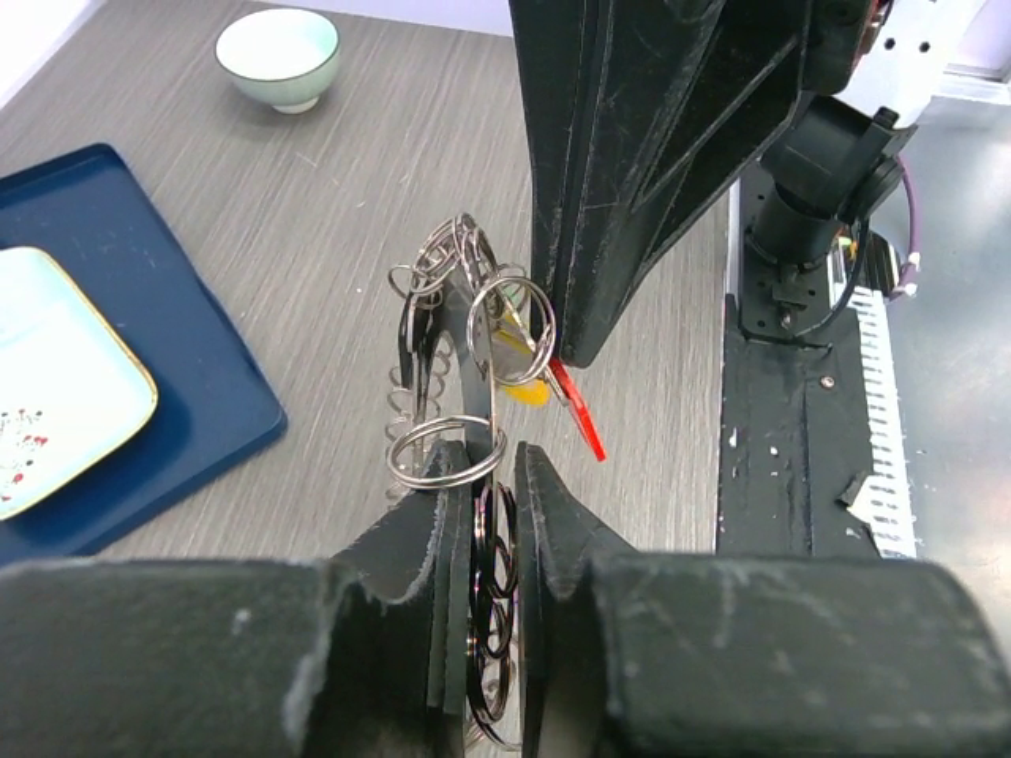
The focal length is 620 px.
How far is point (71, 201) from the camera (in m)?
0.528
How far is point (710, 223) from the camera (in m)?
0.535
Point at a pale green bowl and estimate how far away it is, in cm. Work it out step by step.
Position in the image: (278, 56)
Opposite edges: (227, 27), (332, 79)
Size in pixels = √((332 − 227)² + (79 − 27)²) = 117 px
Actual size ≈ 11.2 cm
Distance from the camera = focal length × actual size / size in pixels = 620 × 11.2 / 117 = 59.4 cm
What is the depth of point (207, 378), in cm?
44.4
